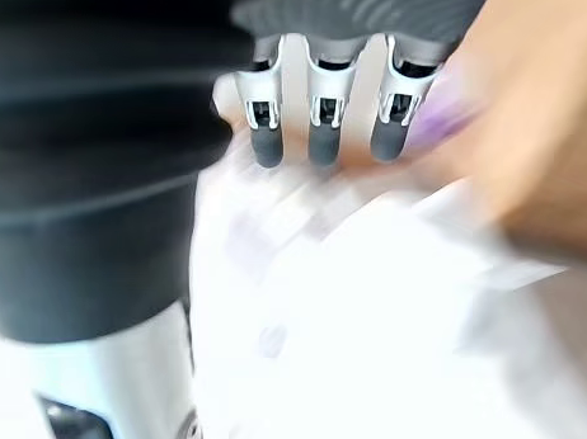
Input: Estimate the distance from the camera to the spot at pixel x=146, y=297. [centimetres] Use a full sentence.
Output: Looking through the camera, the spot at pixel x=146, y=297 is about 6.9 cm away.
Input: In this picture, how far from the camera is the spot at pixel x=23, y=317? [centimetres] Use a full sentence.
Output: Relative to the camera, the spot at pixel x=23, y=317 sits at a depth of 6.3 cm.
Input: Which is nearer to the camera, would you say: the spot at pixel x=127, y=282 or the spot at pixel x=23, y=22? Use a full sentence.
Output: Comparing the spot at pixel x=127, y=282 with the spot at pixel x=23, y=22, the nearer to the camera is the spot at pixel x=23, y=22.
Input: Find the distance between the spot at pixel x=51, y=352 and the camera. [centimetres] Use a full sentence.
Output: The spot at pixel x=51, y=352 has a depth from the camera of 6.7 cm.
Input: Can you measure the spot at pixel x=127, y=282 to the spot at pixel x=146, y=297? [centimetres] Use a full sentence.
Output: The distance separating the spot at pixel x=127, y=282 and the spot at pixel x=146, y=297 is roughly 0.5 cm.
Input: Depth ordering question: the spot at pixel x=107, y=326 in front of the spot at pixel x=389, y=109 relative to the camera? True or false?
Output: true
Input: Estimate the real-world distance between the spot at pixel x=107, y=326 and the spot at pixel x=51, y=352. [centimetres] Use a full sentence.
Output: distance from the spot at pixel x=107, y=326 to the spot at pixel x=51, y=352 is roughly 1.1 cm
Input: I need the actual distance from the spot at pixel x=23, y=22 to the spot at pixel x=389, y=109, not the on-screen one. [centimetres] Use a full sentence.
Output: The vector from the spot at pixel x=23, y=22 to the spot at pixel x=389, y=109 has a length of 12.5 cm.
